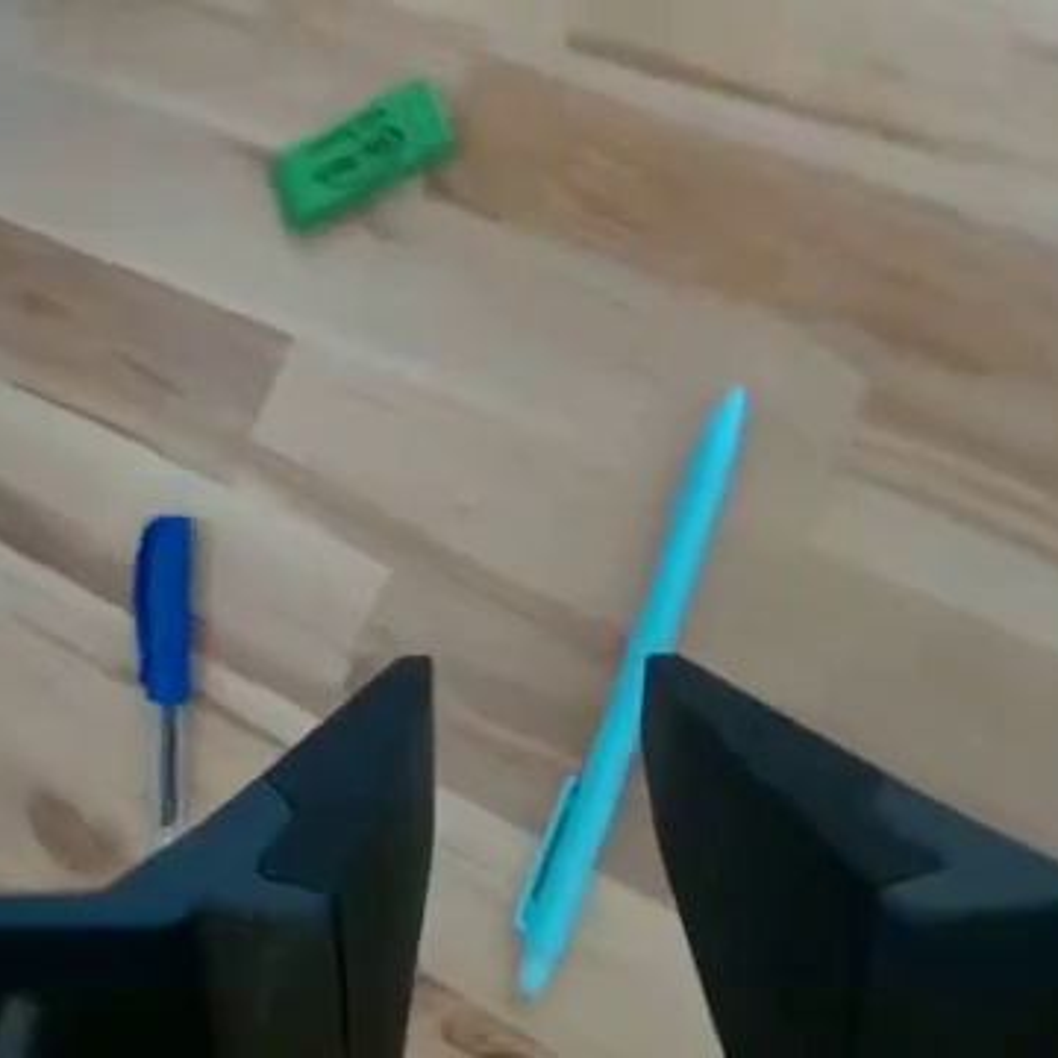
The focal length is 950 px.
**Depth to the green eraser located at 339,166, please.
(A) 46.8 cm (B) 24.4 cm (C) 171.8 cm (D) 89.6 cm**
B

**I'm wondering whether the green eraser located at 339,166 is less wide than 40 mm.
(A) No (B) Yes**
B

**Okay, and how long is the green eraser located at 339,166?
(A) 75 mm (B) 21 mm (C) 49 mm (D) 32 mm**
C

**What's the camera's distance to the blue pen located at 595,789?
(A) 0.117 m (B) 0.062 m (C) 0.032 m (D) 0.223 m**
D

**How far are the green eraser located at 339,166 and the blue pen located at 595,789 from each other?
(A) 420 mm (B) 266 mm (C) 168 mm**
C

